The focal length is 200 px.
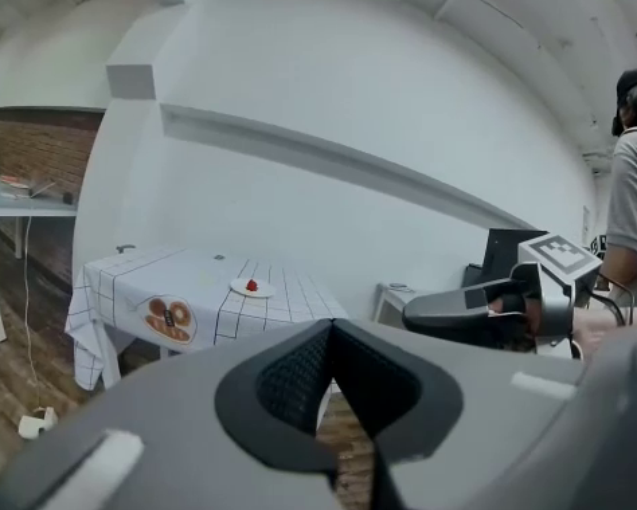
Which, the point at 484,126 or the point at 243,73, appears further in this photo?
the point at 484,126

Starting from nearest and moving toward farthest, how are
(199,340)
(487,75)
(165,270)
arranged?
(199,340) → (165,270) → (487,75)

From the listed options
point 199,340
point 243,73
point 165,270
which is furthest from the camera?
point 243,73

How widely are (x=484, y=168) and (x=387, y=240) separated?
0.835 meters

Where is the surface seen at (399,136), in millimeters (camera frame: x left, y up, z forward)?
(-424, 621, 895)

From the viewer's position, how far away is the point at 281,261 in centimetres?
106.7

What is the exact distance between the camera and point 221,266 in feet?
2.467

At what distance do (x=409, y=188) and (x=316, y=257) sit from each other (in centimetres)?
68.8

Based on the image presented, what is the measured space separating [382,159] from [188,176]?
1019 mm

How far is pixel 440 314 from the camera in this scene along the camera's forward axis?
139 millimetres

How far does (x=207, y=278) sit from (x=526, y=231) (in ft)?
3.850

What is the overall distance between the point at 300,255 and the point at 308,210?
0.805 feet

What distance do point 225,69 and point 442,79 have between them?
1.312 m

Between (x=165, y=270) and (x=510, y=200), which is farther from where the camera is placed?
(x=510, y=200)

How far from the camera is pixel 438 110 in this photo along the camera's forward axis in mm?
894

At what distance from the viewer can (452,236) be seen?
1.186m

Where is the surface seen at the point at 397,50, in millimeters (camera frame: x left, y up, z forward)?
(-458, 1233, 797)

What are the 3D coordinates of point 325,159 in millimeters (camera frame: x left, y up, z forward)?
(-34, 516, 1009)

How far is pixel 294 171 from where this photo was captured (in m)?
1.001

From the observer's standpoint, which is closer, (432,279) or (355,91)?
(355,91)

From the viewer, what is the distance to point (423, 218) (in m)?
1.139

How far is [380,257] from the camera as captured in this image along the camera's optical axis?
3.734ft

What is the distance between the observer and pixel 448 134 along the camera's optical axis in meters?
0.925
